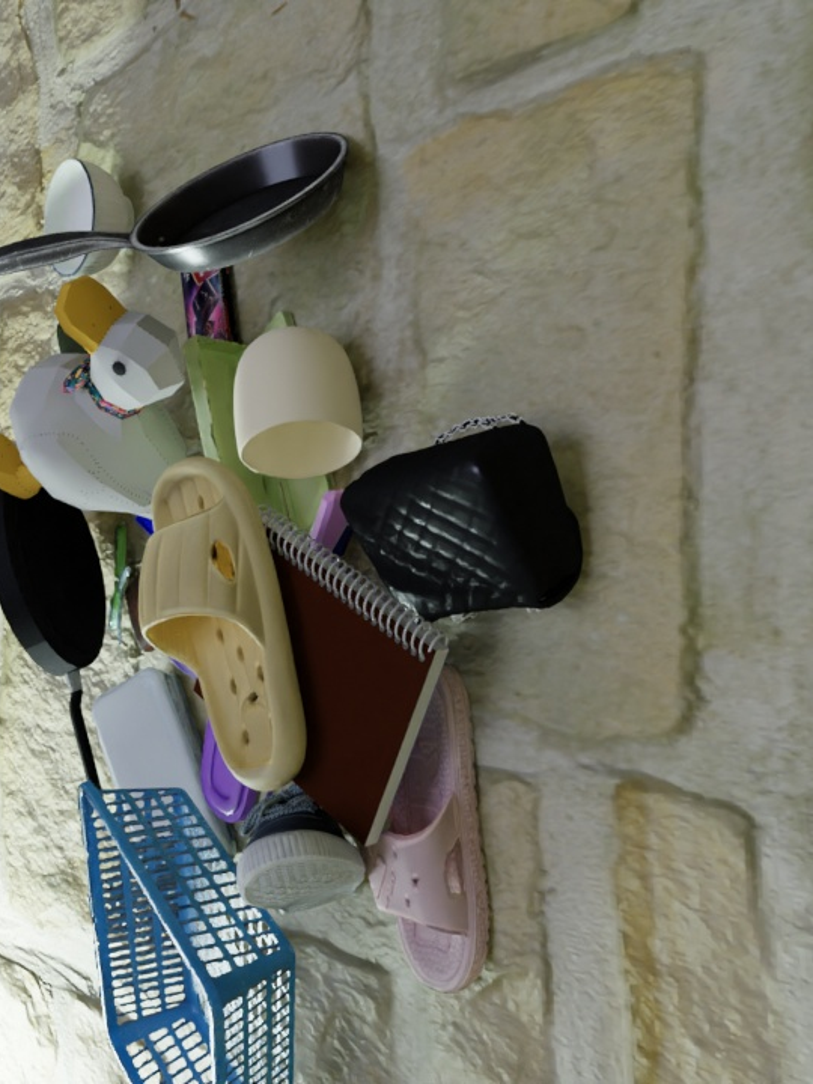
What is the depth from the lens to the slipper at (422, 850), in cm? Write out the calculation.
Edge pixels: (443, 670), (474, 981)
Physical size parallel to the image plane ≈ 22.7 cm
Size in pixels = √((474 − 443)² + (981 − 670)²) = 313 px
Focal length ≈ 1380 px
Depth = focal length × physical size / size in pixels = 1380 × 22.7 / 313 = 100.1 cm
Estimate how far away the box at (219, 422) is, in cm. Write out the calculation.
Edge pixels: (186, 341), (305, 531)
Physical size parallel to the image plane ≈ 18.8 cm
Size in pixels = √((305 − 186)² + (531 − 341)²) = 224 px
Depth = focal length × physical size / size in pixels = 1380 × 18.8 / 224 = 115.8 cm
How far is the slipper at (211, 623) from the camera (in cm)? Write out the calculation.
Edge pixels: (185, 458), (257, 792)
Physical size parallel to the image plane ≈ 25.1 cm
Size in pixels = √((257 − 185)² + (792 − 458)²) = 342 px
Depth = focal length × physical size / size in pixels = 1380 × 25.1 / 342 = 101.3 cm
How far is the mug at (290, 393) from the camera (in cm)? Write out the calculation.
Edge pixels: (298, 325), (298, 479)
Physical size parallel to the image plane ≈ 12.2 cm
Size in pixels = 479 − 325 = 154 px
Depth = focal length × physical size / size in pixels = 1380 × 12.2 / 154 = 109.3 cm
